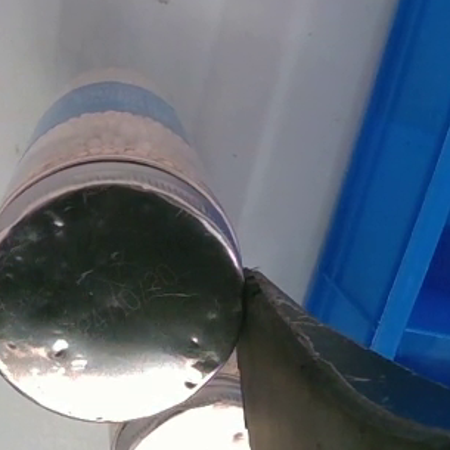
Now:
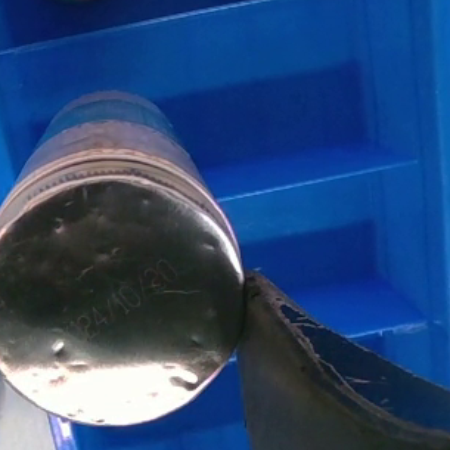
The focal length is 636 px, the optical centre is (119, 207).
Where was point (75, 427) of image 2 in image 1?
hidden
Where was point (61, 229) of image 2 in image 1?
moved
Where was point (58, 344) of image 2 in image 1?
moved
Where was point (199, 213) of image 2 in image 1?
moved
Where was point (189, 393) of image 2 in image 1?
moved
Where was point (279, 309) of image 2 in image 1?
on the gripper
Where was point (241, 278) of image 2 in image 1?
on the gripper
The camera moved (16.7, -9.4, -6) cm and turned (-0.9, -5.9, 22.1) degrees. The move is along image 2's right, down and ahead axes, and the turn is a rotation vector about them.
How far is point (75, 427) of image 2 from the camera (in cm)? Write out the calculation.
Same point in image 1: hidden, so can't triangulate
Depth by eye ≈ 30.0 cm
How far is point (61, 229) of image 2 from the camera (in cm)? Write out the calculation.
Same point in image 1: it moved, so can't triangulate
Depth by eye ≈ 12.5 cm
